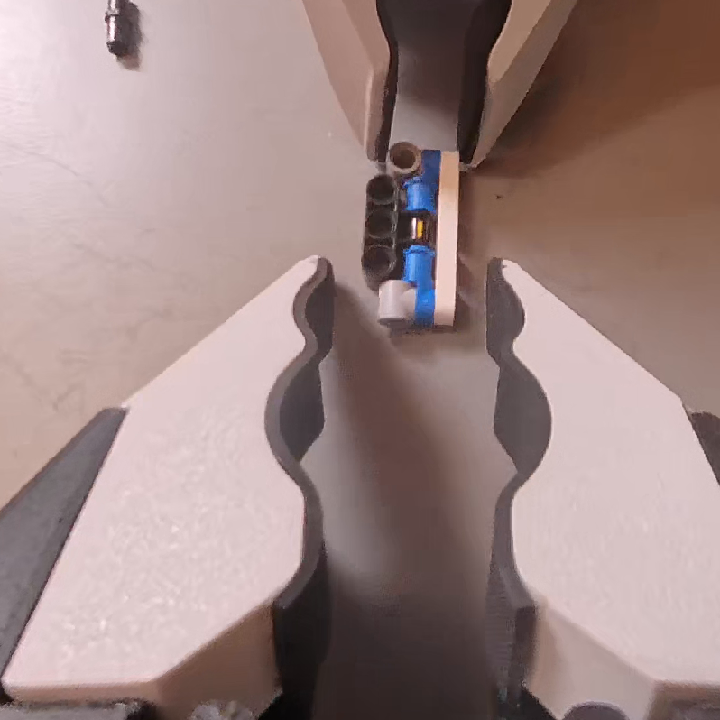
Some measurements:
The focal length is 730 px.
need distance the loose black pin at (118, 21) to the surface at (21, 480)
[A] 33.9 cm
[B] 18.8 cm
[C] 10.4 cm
C

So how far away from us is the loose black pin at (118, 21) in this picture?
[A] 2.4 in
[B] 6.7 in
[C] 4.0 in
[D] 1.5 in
B

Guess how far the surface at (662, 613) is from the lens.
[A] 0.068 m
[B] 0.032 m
A

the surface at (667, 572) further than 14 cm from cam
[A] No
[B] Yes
A

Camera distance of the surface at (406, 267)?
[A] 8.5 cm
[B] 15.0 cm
B

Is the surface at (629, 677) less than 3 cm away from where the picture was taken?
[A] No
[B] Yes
A

